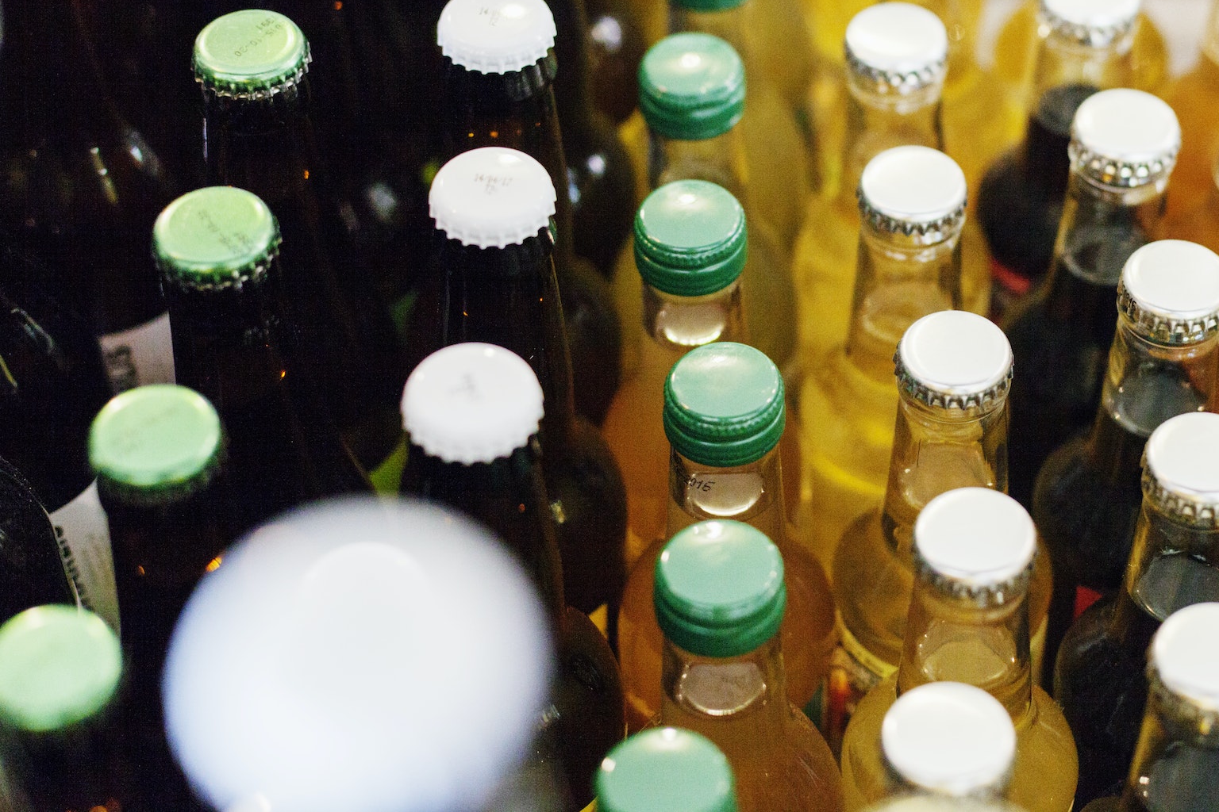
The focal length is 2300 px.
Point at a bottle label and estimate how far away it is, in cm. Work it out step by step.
Position in the image: (87, 552)
Edges: (74, 496), (111, 626)
Apparent size = sqrt((111 - 74)^2 + (626 - 496)^2) = 135 px
Physical size: about 3.5 cm
Depth = focal length * physical size / apparent size = 2300 * 3.5 / 135 = 59.6 cm
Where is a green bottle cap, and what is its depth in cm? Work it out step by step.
Position in the image: (719, 588)
Edges: (711, 656), (727, 522)
Apparent size = sqrt((727 - 711)^2 + (656 - 522)^2) = 135 px
Physical size: about 2.9 cm
Depth = focal length * physical size / apparent size = 2300 * 2.9 / 135 = 49.4 cm
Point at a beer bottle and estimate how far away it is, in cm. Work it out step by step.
Position in the image: (533, 328)
Edges: (467, 152), (609, 628)
Apparent size = sqrt((609 - 467)^2 + (628 - 152)^2) = 497 px
Physical size: about 11.7 cm
Depth = focal length * physical size / apparent size = 2300 * 11.7 / 497 = 54.1 cm
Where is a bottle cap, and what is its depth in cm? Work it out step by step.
Position in the image: (471, 403)
Edges: (401, 409), (544, 396)
Apparent size = sqrt((544 - 401)^2 + (409 - 396)^2) = 144 px
Physical size: about 3.1 cm
Depth = focal length * physical size / apparent size = 2300 * 3.1 / 144 = 49.5 cm
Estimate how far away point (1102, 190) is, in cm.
59.0
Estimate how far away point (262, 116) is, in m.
0.55
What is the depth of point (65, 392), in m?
0.61
